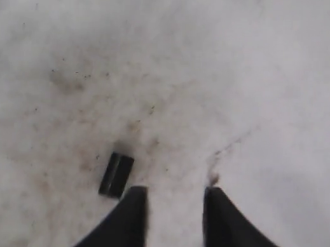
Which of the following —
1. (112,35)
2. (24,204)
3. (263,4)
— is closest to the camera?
(24,204)

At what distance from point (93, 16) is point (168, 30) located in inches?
2.74

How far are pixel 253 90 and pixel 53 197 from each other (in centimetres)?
20.8

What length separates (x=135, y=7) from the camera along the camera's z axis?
29.2 centimetres

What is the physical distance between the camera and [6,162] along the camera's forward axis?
239 millimetres

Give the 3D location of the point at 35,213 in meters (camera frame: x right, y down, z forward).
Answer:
(-0.097, 0.067, 0.240)

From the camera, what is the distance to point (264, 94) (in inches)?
12.52

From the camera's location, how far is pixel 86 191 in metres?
0.252

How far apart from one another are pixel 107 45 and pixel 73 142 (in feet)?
0.295

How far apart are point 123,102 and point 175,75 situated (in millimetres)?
57

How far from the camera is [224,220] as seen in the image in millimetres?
89

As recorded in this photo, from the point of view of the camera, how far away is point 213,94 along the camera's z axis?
30.1cm

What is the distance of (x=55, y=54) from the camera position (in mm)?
262

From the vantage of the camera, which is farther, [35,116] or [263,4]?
[263,4]

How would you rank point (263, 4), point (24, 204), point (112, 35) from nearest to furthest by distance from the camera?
point (24, 204), point (112, 35), point (263, 4)

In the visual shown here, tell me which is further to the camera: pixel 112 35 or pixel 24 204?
pixel 112 35

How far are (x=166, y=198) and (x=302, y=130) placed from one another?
0.161 m

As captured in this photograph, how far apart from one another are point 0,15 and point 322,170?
0.331 meters

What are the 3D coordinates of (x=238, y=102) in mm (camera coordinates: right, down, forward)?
(73, -21, 308)

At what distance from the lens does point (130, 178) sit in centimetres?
26.4

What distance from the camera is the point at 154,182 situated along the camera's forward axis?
0.885ft

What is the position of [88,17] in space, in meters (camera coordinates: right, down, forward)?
(-0.067, -0.093, 0.277)
